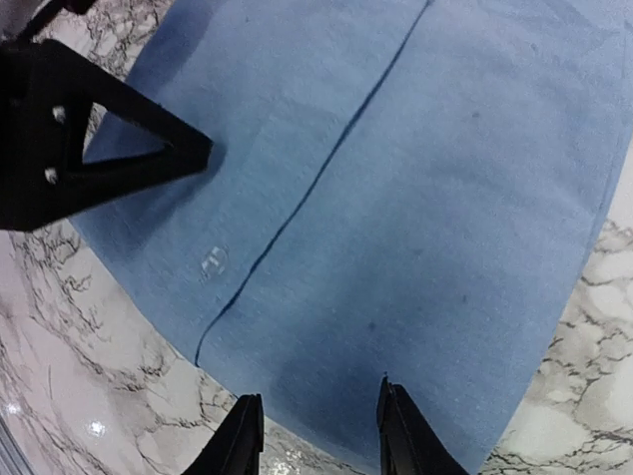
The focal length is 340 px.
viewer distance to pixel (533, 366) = 4.2 in
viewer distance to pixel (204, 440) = 5.9 in
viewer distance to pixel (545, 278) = 4.4 in
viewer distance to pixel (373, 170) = 5.2 in
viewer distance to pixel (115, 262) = 6.2 in
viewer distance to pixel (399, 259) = 5.0 in
